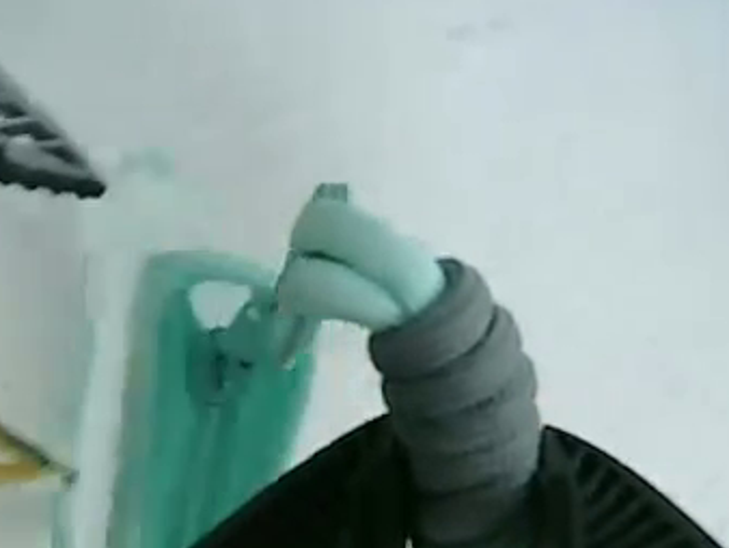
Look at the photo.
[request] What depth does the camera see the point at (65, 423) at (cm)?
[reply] about 35.8 cm
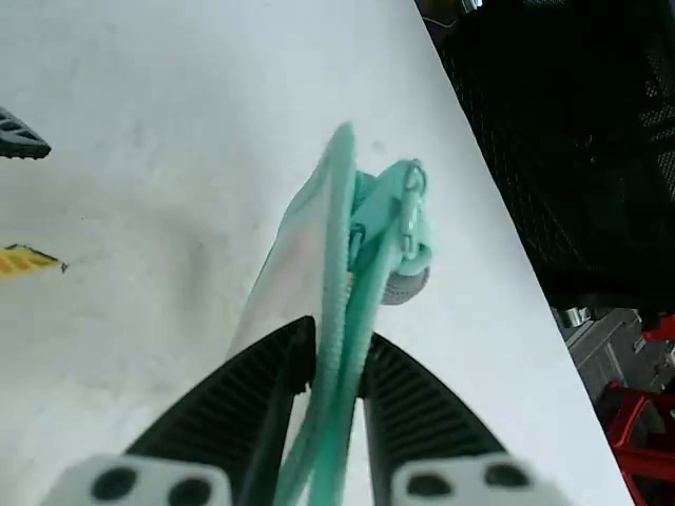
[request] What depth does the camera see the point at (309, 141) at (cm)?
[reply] about 40.5 cm
